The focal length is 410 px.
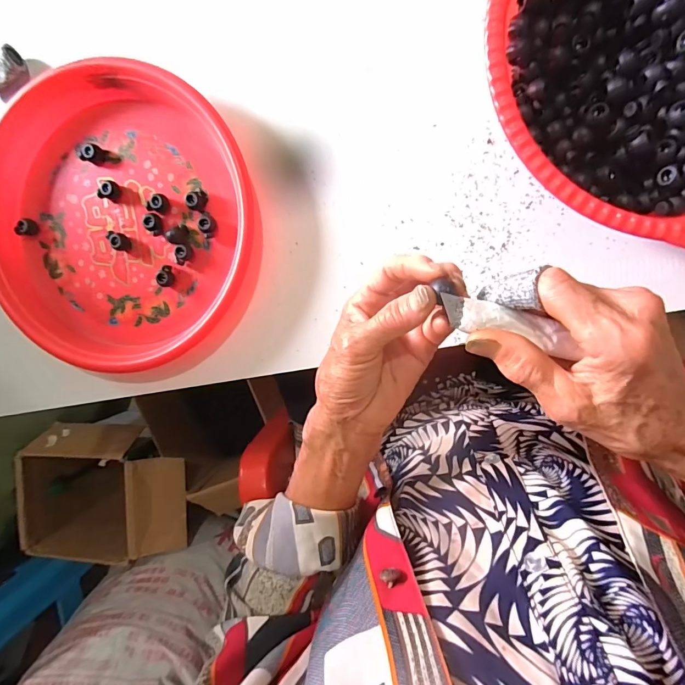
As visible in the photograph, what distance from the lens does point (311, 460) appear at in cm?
29.3

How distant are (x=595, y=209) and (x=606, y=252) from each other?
0.10m

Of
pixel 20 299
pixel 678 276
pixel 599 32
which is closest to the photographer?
pixel 599 32

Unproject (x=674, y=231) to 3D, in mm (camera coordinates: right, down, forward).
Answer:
(190, -64, 232)

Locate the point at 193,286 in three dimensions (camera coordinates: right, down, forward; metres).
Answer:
(-0.136, -0.051, 0.369)

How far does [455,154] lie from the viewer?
327mm

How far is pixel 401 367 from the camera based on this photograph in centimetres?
28.0

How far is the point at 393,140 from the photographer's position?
33.4 cm

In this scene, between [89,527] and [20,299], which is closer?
[20,299]

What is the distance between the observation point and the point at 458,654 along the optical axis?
0.18 m

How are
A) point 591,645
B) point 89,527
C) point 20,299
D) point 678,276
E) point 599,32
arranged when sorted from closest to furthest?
point 591,645, point 599,32, point 678,276, point 20,299, point 89,527

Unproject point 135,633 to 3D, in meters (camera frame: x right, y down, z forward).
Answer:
(-0.286, 0.402, 0.562)

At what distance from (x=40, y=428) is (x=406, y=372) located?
818 millimetres

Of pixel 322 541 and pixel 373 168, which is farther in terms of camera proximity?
pixel 373 168

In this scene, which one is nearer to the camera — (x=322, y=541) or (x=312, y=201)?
(x=322, y=541)

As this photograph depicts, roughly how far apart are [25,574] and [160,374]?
0.80 metres

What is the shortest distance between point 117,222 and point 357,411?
0.926 ft

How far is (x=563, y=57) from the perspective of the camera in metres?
0.26

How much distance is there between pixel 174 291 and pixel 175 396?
1.331 ft

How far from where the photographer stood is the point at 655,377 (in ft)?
0.62

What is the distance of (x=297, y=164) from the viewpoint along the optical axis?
0.34 meters

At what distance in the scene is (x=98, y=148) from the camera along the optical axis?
36.0cm

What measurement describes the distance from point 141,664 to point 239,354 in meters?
0.48
